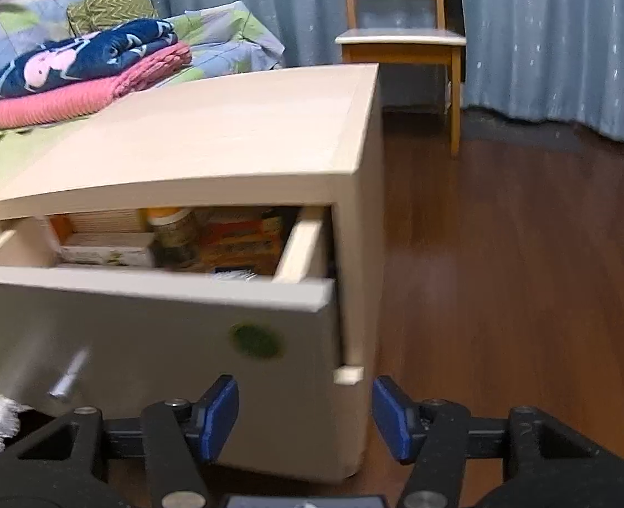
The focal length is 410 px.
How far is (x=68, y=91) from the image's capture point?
0.86 meters

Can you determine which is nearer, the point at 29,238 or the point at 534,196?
the point at 29,238

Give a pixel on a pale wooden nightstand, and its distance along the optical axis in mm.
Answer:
[226, 133], 347 mm

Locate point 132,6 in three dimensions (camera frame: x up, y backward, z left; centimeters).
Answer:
(92.3, -125.3, 65.4)

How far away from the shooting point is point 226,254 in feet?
1.35

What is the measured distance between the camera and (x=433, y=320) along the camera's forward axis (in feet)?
2.68

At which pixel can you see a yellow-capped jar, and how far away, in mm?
(171,227), 389 mm

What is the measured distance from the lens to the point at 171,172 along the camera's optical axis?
0.967 ft

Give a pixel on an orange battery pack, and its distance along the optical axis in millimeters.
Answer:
[237,247], 413 millimeters

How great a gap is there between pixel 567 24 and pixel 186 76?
4.706 ft

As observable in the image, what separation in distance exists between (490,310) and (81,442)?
0.86m

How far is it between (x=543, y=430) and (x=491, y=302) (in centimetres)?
83.1

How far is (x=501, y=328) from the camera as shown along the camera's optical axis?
772mm

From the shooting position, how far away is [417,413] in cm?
9.0

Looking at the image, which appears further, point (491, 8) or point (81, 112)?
point (491, 8)

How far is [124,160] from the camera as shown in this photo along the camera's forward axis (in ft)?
1.09

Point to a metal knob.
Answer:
[66,382]

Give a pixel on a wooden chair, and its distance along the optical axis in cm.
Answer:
[398,33], 128.2 cm

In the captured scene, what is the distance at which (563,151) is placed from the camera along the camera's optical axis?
138.1cm

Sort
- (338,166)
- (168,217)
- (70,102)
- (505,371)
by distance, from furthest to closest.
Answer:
(70,102), (505,371), (168,217), (338,166)

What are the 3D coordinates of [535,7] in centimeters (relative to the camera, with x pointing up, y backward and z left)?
(95.0, -123.0, -84.8)

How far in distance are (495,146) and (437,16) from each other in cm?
53.8
